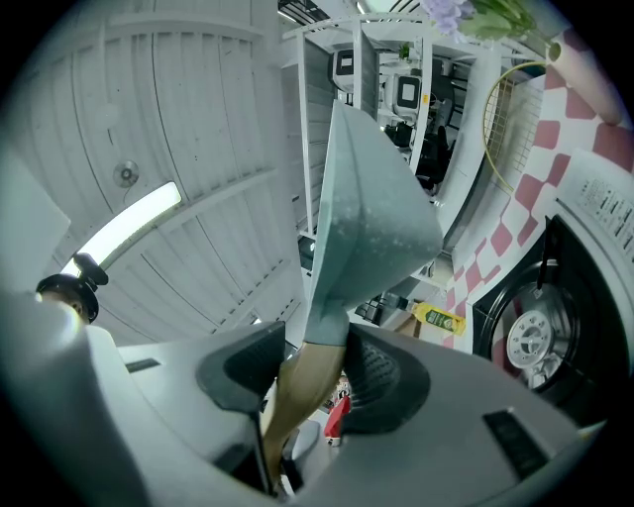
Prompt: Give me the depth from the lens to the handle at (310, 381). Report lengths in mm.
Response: About 69 mm

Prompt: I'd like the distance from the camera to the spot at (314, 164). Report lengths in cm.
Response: About 130.4 cm

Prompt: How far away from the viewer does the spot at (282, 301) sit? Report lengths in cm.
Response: About 418.4 cm

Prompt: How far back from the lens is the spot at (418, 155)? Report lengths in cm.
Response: About 74.7 cm

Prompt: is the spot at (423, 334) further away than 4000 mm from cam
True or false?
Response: False

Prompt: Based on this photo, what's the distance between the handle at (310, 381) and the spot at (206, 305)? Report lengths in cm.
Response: About 260.2 cm

